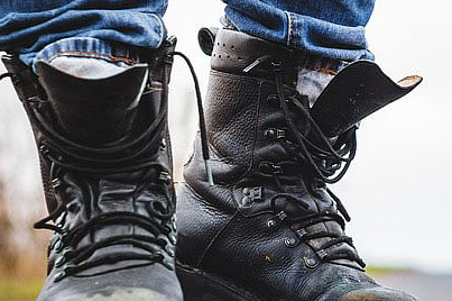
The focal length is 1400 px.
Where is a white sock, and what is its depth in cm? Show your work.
Position in the image: (88, 66)
Edge pixels: (48, 62), (129, 66)
Apparent size = √((129 − 48)² + (66 − 62)²) = 81 px
True size ≈ 6.1 cm
Depth = focal length × true size ÷ apparent size = 1400 × 6.1 ÷ 81 = 105.4 cm
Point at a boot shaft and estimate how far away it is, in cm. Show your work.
Position in the image: (95, 117)
Edge pixels: (30, 119), (165, 117)
Apparent size = √((165 − 30)² + (119 − 117)²) = 135 px
True size ≈ 10.5 cm
Depth = focal length × true size ÷ apparent size = 1400 × 10.5 ÷ 135 = 108.9 cm
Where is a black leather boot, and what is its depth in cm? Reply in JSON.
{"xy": [287, 204], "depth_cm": 117.9}
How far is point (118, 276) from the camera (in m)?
1.046
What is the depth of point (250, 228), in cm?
117.7
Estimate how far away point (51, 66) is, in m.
1.041
